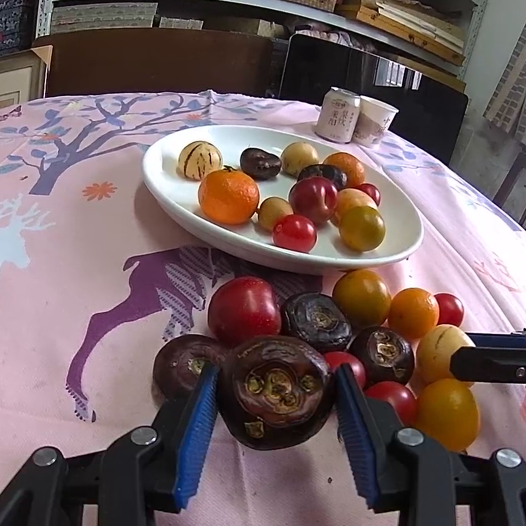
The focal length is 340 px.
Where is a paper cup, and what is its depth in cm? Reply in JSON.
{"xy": [376, 115], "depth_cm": 50.6}
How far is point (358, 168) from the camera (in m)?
0.32
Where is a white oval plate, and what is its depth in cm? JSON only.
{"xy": [407, 214], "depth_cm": 30.4}
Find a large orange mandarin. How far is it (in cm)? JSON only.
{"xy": [227, 191], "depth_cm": 23.0}
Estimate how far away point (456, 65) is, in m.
1.26
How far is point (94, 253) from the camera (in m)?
0.21
